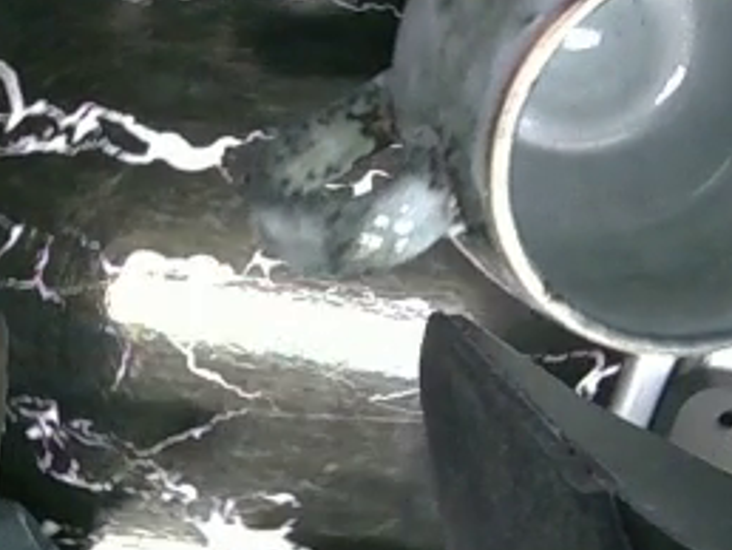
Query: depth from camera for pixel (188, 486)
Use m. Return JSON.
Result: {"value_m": 0.327}
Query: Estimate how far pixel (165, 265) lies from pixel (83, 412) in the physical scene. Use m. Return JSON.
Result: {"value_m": 0.052}
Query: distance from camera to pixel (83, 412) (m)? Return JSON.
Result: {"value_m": 0.312}
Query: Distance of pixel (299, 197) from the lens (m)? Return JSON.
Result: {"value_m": 0.216}
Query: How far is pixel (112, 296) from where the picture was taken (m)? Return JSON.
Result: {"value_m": 0.297}
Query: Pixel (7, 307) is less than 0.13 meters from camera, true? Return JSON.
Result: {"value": false}
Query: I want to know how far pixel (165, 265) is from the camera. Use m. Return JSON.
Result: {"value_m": 0.295}
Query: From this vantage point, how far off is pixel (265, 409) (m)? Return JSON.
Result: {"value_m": 0.318}
